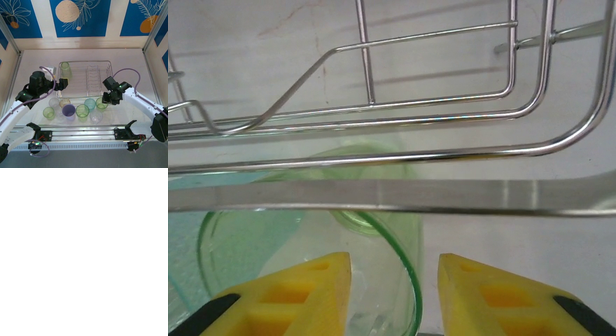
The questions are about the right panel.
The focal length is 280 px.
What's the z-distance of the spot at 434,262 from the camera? 0.188m, roughly.
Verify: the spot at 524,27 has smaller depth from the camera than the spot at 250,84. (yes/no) Yes.
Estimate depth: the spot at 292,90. It's about 0.160m away.
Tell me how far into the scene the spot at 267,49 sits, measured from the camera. 0.158m.
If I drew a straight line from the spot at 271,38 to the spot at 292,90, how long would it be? Roughly 0.031m in a straight line.
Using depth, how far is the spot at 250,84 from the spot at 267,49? Approximately 0.025m.
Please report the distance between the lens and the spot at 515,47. 0.135m from the camera.
